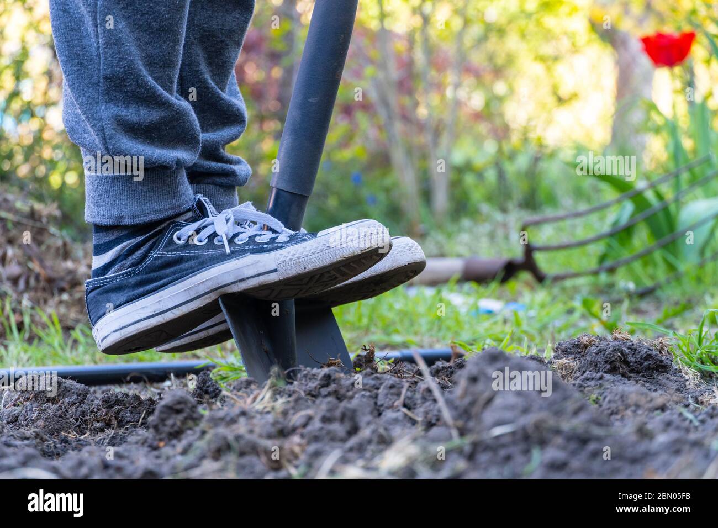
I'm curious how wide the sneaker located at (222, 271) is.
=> For the sneaker located at (222, 271), the width is 0.094m.
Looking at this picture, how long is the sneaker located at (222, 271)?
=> At its longest, the sneaker located at (222, 271) measures roughly 0.254m.
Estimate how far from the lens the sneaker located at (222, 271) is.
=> In this image, the depth of the sneaker located at (222, 271) is roughly 0.840m.
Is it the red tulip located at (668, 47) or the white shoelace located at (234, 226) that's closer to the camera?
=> Of the red tulip located at (668, 47) and the white shoelace located at (234, 226), the one in front from the camera's view is the white shoelace.
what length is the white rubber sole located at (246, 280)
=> The real-world length of the white rubber sole located at (246, 280) comes to approximately 0.252m.
